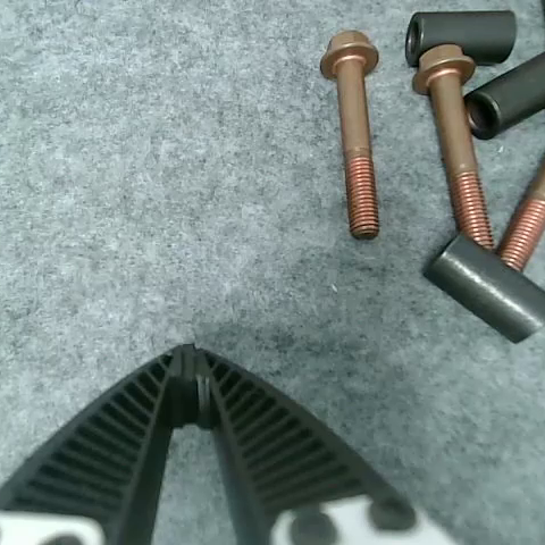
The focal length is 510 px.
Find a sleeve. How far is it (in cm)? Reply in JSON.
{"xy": [491, 286], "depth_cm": 15.2}
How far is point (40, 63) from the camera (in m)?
0.202
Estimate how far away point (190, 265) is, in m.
0.172
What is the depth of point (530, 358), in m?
0.160
